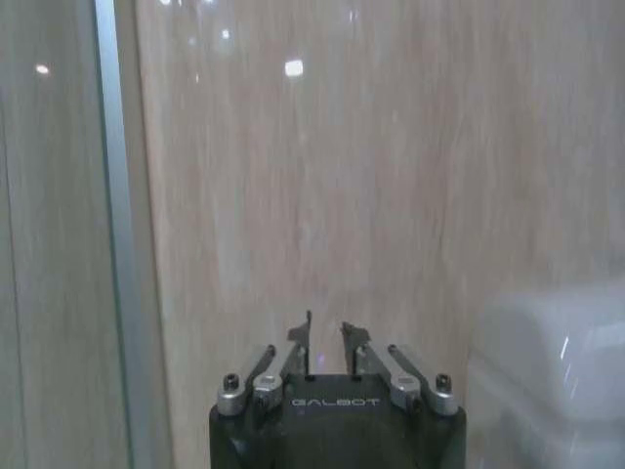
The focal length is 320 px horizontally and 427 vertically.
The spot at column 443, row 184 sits 16.1 inches from the camera.
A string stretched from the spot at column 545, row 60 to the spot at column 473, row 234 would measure 7.8 inches.
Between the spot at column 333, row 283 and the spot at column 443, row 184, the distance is 6.8 inches.
